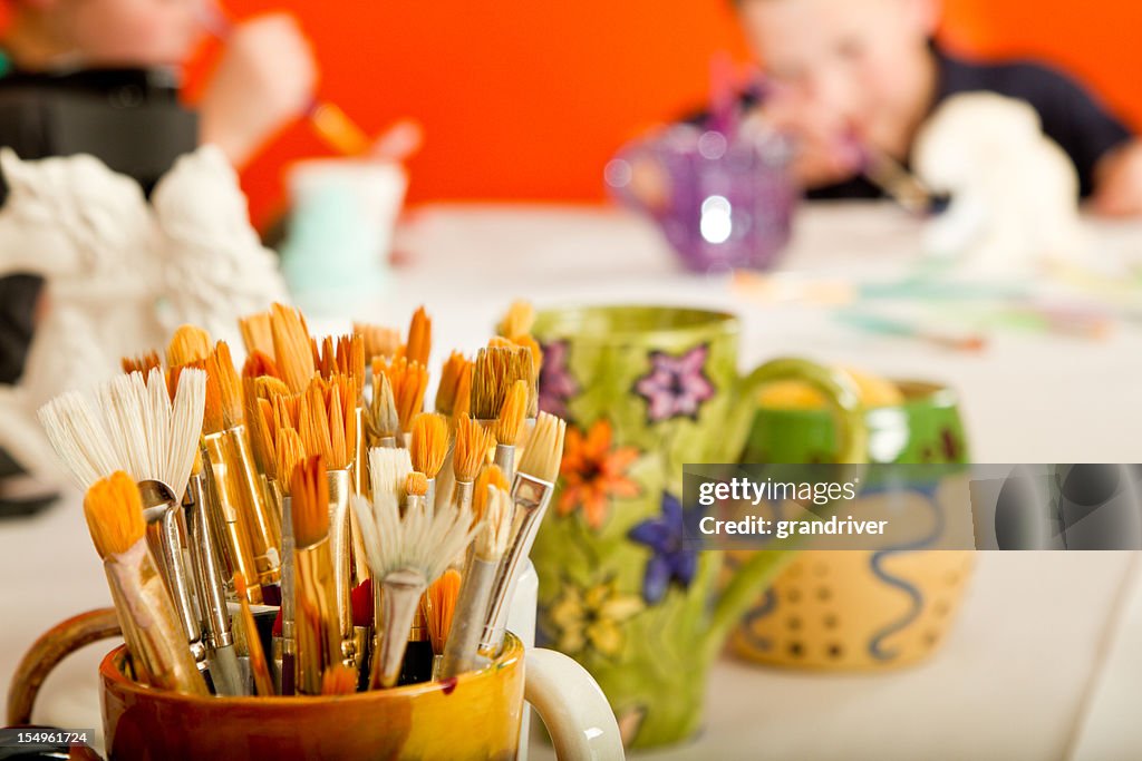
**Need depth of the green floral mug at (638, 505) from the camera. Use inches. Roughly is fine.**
It's roughly 25 in from the lens.

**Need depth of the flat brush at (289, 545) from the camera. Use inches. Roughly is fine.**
It's roughly 18 in from the lens.

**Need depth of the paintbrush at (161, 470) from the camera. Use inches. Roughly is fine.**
It's roughly 18 in from the lens.

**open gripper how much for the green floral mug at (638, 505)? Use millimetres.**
Just about 101 mm.

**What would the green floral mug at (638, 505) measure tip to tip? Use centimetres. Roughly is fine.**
Roughly 14 cm at its longest.

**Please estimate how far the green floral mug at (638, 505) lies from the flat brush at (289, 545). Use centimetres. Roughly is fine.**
Roughly 21 cm in a straight line.

